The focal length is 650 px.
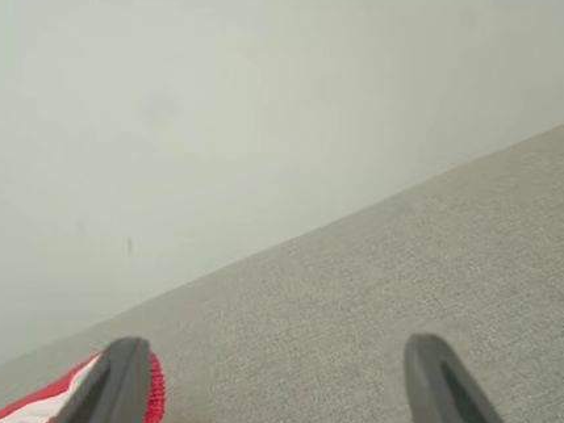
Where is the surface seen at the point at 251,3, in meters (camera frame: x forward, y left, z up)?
(0.564, 0.025, 0.173)

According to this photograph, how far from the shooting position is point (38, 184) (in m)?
0.597

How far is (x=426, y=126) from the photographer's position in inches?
24.02

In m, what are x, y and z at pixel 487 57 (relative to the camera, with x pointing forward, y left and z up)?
(0.593, -0.185, 0.137)

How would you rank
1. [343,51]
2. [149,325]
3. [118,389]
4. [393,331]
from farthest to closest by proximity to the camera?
[343,51], [149,325], [393,331], [118,389]

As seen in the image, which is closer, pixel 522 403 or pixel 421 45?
pixel 522 403

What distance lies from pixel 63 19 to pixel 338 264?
1.078 feet

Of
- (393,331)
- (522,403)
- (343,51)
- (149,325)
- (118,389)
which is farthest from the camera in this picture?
(343,51)

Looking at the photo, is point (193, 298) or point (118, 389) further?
point (193, 298)

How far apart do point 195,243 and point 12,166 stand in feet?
0.580

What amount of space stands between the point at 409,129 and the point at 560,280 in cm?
33.2

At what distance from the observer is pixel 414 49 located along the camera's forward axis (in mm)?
587

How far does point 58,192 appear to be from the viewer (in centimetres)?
60.1

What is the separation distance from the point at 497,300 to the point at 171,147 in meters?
0.373

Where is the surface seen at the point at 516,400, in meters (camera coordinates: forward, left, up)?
(0.239, -0.090, -0.072)

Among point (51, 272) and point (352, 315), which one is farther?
point (51, 272)

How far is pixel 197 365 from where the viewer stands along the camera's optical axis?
13.57 inches

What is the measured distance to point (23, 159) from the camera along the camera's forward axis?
589mm

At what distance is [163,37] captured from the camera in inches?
22.30

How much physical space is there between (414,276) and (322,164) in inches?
11.16

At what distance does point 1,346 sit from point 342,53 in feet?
1.430

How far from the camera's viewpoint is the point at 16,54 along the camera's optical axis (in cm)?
56.1

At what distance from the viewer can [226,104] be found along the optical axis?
0.589 m
